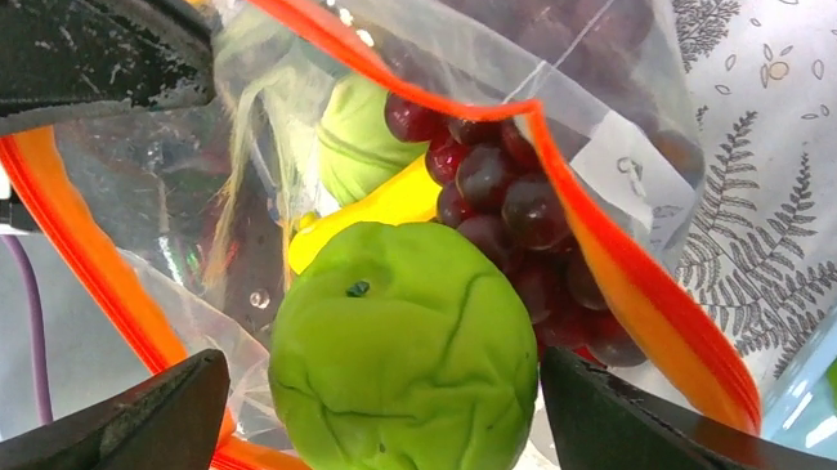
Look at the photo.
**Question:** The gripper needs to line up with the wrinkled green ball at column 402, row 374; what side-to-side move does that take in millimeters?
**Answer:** 4 millimetres to the right

